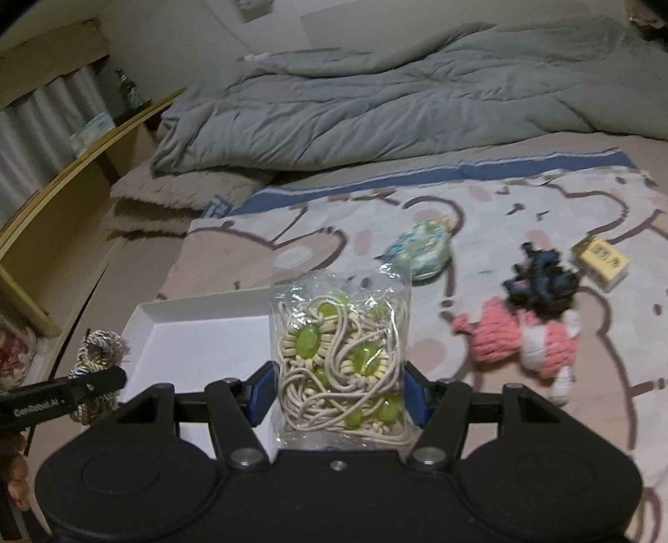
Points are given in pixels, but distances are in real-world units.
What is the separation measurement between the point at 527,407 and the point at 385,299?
3.05 inches

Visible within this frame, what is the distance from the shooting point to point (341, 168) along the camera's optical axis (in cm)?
66.7

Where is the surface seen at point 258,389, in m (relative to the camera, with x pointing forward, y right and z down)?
(0.104, -0.029, 0.036)

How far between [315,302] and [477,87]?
0.72 meters

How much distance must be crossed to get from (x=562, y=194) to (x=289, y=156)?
546 mm

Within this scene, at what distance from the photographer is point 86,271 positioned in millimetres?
673

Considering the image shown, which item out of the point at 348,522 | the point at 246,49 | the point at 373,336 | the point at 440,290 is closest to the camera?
the point at 348,522

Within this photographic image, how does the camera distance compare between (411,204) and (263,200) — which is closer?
(411,204)

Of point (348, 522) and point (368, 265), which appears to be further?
point (368, 265)

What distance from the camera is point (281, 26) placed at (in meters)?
0.80

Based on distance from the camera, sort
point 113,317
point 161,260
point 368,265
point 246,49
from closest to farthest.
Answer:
point 368,265, point 113,317, point 161,260, point 246,49

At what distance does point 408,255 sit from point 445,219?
10.7cm

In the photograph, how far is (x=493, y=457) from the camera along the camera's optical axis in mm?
51

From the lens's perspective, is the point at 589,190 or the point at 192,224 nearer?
the point at 589,190

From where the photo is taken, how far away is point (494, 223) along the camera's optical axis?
39.5 centimetres

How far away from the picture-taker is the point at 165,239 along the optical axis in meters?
0.69

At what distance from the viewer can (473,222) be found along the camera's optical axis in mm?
408

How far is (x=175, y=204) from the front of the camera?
0.63 m

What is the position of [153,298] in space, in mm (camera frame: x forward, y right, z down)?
(542, -374, 17)

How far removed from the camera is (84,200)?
77.7cm

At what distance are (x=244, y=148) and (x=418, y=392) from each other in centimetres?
65.8

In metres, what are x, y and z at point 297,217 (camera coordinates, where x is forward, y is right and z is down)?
(0.534, -0.076, -0.127)

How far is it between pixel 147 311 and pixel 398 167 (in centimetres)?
54.3
